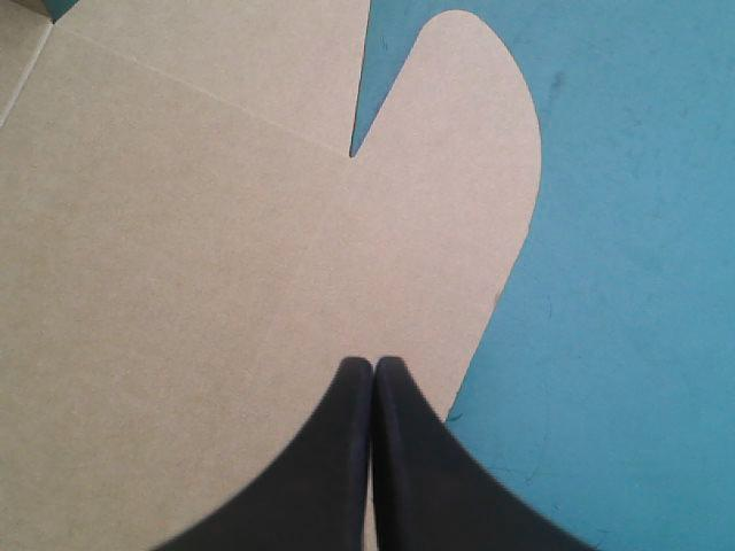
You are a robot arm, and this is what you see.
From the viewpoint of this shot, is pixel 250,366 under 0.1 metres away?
No.

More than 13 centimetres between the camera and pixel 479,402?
Yes.

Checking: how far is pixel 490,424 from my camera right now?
28.2 centimetres.

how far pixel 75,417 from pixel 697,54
37.2 centimetres.

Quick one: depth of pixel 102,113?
30.7 centimetres.

